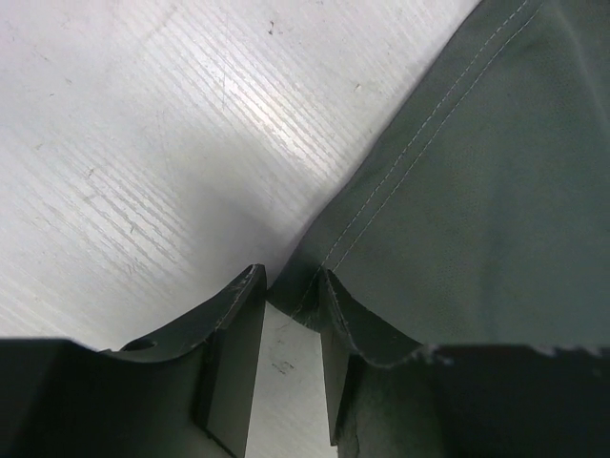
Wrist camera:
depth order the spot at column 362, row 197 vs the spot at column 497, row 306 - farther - the spot at column 497, row 306
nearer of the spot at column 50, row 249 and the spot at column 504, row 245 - the spot at column 50, row 249
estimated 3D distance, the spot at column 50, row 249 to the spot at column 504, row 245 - 18.9cm
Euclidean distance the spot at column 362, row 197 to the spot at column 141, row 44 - 9.8cm
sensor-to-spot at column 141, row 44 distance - 12.7cm
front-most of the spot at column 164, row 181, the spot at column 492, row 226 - the spot at column 164, row 181
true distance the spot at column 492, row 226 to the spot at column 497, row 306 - 4.1cm
